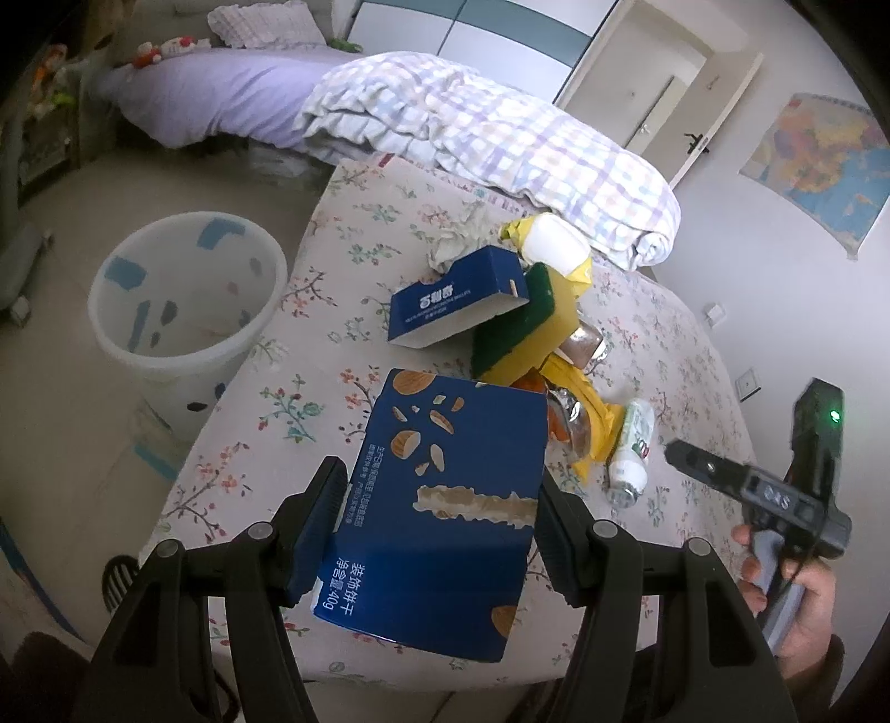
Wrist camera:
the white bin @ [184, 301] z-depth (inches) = 12.4
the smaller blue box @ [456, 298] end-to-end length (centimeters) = 10.6
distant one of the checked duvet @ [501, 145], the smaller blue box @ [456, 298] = checked duvet
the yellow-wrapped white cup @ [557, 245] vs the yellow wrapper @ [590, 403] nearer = yellow wrapper
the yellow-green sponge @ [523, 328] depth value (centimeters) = 21.5
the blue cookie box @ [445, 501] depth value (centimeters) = 8.6
